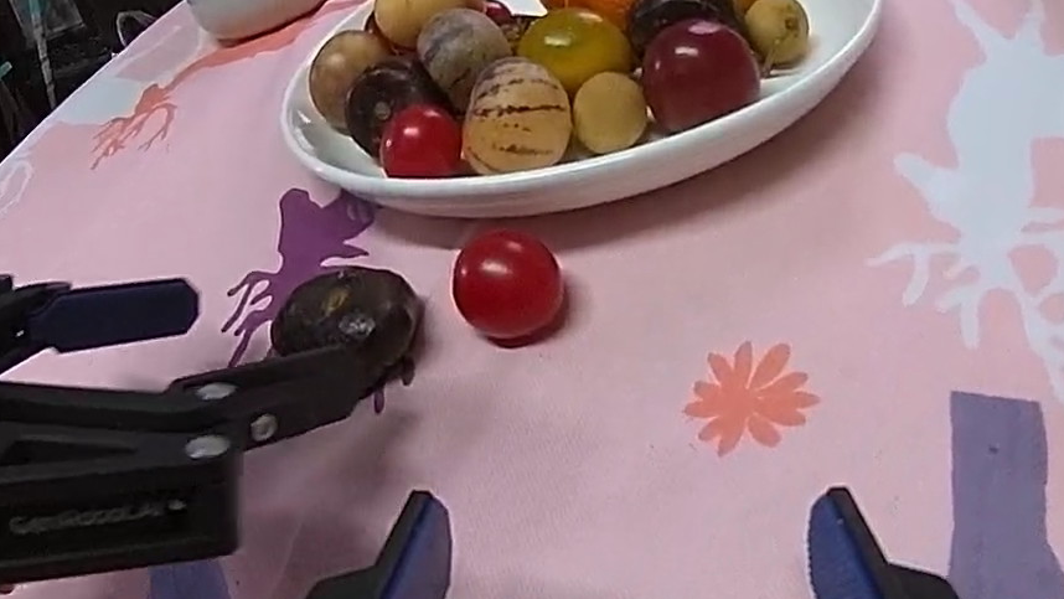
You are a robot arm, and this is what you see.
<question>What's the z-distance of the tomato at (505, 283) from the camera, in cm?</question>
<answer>Around 20.9 centimeters.</answer>
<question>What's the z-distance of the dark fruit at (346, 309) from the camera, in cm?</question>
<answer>Around 21.3 centimeters.</answer>
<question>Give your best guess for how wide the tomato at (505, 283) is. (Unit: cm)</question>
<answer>3.3 centimeters</answer>
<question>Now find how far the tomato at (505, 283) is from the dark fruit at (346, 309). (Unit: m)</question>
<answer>I get 0.049 meters.</answer>
